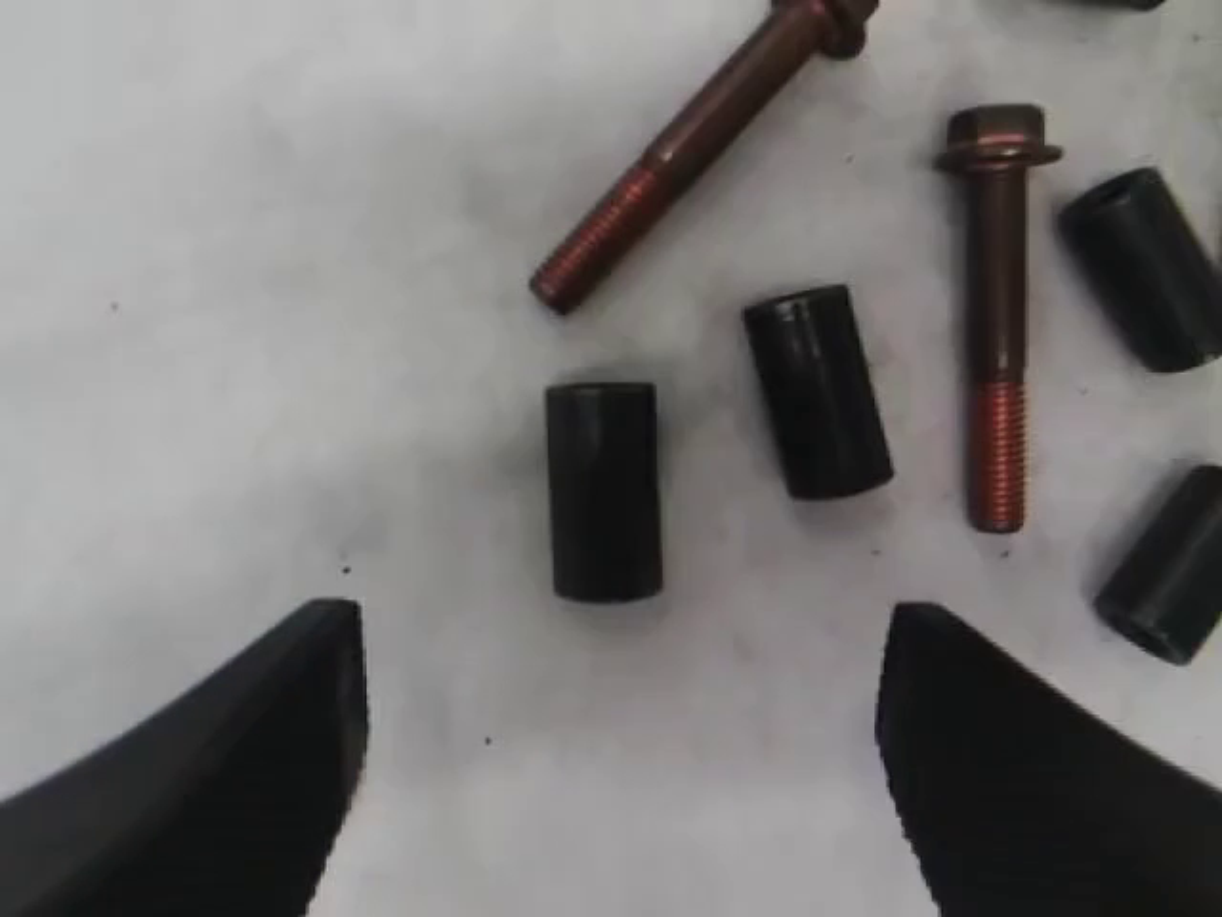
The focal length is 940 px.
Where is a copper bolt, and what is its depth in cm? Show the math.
Pixel: (995, 142)
Edges: (968, 476), (1004, 105)
Size in the image = sqrt((1004 - 968)**2 + (476 - 105)**2) = 373 px
Physical size ~ 6.3 cm
Distance = focal length * physical size / size in the image = 940 * 6.3 / 373 = 15.9 cm
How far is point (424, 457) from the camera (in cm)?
15.2
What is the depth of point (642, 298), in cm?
15.8
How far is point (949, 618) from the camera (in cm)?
11.1
